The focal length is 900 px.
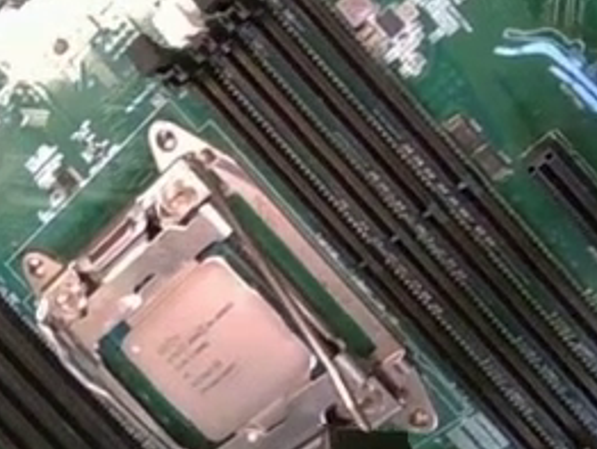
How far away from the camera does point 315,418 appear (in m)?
0.231

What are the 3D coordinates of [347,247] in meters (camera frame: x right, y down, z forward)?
(0.012, 0.005, 0.215)

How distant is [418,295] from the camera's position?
0.718ft

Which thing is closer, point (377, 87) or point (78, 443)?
point (377, 87)

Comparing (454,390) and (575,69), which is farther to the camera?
(454,390)

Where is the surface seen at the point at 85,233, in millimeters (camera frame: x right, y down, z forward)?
(-57, 2, 241)

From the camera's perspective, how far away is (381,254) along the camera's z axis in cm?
21.7

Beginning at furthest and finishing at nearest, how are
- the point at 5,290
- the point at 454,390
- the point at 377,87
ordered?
the point at 5,290
the point at 454,390
the point at 377,87

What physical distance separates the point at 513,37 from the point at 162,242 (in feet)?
0.320

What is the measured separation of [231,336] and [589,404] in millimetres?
88

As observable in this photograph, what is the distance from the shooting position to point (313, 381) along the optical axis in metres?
0.226

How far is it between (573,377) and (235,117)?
0.329 feet

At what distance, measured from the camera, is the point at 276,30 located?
20.2cm

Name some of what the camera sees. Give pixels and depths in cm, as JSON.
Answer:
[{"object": "cpu", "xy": [213, 349], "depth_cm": 23.1}, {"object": "green motherboard", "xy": [527, 44], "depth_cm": 17.8}]

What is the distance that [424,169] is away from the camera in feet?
0.677

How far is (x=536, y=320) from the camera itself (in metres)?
0.210

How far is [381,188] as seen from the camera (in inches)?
8.35

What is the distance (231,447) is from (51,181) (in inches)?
3.38
